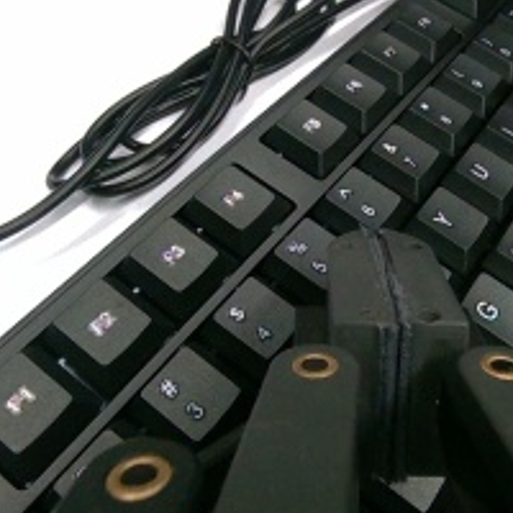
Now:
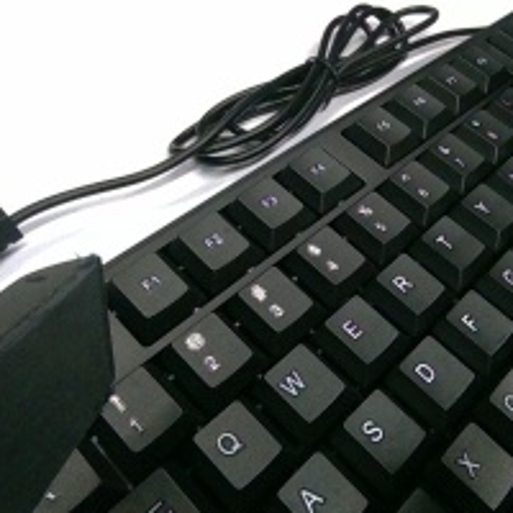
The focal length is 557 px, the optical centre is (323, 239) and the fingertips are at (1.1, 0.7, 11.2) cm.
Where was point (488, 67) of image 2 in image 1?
[432, 30]
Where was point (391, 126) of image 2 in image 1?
[321, 125]
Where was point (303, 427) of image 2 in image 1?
out of view
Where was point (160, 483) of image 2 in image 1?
out of view
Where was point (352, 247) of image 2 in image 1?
[286, 301]
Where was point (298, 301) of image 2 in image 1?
[222, 390]
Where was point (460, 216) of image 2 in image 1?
[417, 233]
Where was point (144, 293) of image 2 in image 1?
[12, 418]
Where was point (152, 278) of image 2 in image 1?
[21, 391]
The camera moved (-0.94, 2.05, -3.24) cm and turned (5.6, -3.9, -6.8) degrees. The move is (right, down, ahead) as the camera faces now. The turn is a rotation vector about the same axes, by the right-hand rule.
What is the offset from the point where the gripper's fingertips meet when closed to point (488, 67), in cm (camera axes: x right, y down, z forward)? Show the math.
In image 1: (432, 30)
Lens distortion: small
Corrected for the turn = (432, 30) rotated by (-5.6, 3.9, 6.8) degrees = (489, 103)
Disparity in y = 103 - 67 = 36 px
Pixels from centre = 103 - 239 = -136 px
Depth = (focal length · move down - pixels from centre · move ahead) / disparity = (557 · 2.05 - (-136) · (-3.24)) / 36 = (1141.85 - 440.64) / 36 = 701.21 / 36 = 19.5 cm
Right of the camera = (x - centre x) · depth / focal length = (488 - 323) · 19.5 / 557 = 5.8 cm
Down from the camera = (y - centre y) · depth / focal length = (67 - 239) · 19.5 / 557 = -6.0 cm
Offset = (right, down, depth) - fingertips = (5.8, -6.0, 19.5) - (1.1, 0.7, 11.2) = (4.7, -6.7, 8.3) cm
Would the fingertips close on that exact spot? no
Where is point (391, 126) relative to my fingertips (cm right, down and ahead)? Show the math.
In image 1: (321, 125)
Lens distortion: small
Corrected for the turn = (321, 125) rotated by (-5.6, 3.9, 6.8) degrees = (369, 183)
Disparity in y = 183 - 126 = 57 px
Pixels from centre = 183 - 239 = -56 px
Depth = (focal length · move down - pixels from centre · move ahead) / disparity = (557 · 2.05 - (-56) · (-3.24)) / 57 = (1141.85 - 181.44) / 57 = 960.41 / 57 = 16.8 cm
Right of the camera = (x - centre x) · depth / focal length = (391 - 323) · 16.8 / 557 = 2.1 cm
Down from the camera = (y - centre y) · depth / focal length = (126 - 239) · 16.8 / 557 = -3.4 cm
Offset = (right, down, depth) - fingertips = (2.1, -3.4, 16.8) - (1.1, 0.7, 11.2) = (1.0, -4.1, 5.6) cm
Would the fingertips close on that exact spot? no
